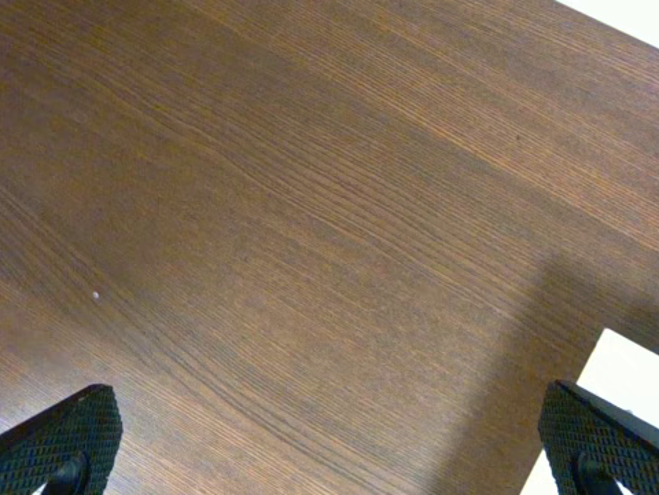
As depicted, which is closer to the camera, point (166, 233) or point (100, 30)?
point (166, 233)

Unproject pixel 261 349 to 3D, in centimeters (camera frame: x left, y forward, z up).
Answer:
(5.3, 35.1, -8.0)

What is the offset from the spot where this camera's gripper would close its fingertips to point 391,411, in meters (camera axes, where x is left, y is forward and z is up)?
(-0.048, 0.243, -0.091)

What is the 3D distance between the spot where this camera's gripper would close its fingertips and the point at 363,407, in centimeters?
26.2

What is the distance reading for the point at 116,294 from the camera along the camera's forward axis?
365mm

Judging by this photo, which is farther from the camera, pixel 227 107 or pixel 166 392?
pixel 227 107

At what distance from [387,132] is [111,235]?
0.243m

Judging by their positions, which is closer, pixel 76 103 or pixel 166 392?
pixel 166 392

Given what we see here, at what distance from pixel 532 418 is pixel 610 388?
0.202ft

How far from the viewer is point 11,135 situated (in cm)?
38.8

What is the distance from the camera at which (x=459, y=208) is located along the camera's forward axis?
0.352 m

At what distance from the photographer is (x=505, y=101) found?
359mm

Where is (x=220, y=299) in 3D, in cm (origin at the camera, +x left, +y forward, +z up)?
(8.7, 35.8, -4.1)

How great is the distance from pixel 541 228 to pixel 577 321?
0.075 m

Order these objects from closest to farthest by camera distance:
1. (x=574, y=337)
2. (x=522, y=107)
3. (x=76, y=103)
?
(x=574, y=337) < (x=522, y=107) < (x=76, y=103)

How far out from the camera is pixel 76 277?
1.210ft

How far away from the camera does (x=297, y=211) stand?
362mm

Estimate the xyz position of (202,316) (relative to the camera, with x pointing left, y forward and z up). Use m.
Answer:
(0.101, 0.357, -0.055)

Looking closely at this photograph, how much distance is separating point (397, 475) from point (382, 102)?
29.2 centimetres

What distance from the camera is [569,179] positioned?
13.70 inches

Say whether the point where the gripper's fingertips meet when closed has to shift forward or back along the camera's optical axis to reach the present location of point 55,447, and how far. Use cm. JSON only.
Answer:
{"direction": "back", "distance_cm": 2.0}

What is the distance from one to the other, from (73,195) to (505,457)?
0.404m

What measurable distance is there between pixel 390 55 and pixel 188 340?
28.5 cm

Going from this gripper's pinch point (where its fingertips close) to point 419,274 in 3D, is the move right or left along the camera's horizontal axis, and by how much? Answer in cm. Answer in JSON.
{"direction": "right", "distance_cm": 7.0}

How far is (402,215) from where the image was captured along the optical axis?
0.355 m

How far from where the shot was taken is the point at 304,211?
361 millimetres

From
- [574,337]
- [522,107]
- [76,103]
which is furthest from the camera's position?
[76,103]
